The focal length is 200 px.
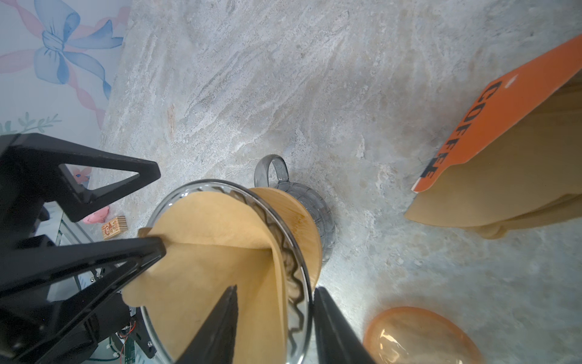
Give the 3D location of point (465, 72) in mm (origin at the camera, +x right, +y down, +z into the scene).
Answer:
(187, -100, 200)

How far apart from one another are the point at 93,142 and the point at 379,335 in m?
0.688

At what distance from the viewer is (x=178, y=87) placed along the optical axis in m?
0.358

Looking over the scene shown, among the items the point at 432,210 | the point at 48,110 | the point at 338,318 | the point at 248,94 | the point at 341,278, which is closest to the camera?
the point at 338,318

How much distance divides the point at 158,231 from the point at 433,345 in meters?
0.272

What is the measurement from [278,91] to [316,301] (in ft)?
0.835

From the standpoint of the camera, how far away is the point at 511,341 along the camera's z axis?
0.612 feet

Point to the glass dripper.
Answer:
(294, 271)

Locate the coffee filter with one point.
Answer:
(220,227)

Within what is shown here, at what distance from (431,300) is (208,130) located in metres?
0.353

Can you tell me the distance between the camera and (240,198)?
0.362ft

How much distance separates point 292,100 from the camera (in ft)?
0.895

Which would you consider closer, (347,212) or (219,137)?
(347,212)

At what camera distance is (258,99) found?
294 millimetres

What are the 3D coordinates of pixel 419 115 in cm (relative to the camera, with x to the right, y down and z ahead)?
(15.3, -6.6, 21.5)

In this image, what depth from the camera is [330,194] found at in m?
0.252

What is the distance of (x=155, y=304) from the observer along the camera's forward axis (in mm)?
125

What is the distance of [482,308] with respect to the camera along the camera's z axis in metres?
0.194

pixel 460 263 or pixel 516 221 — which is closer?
pixel 516 221
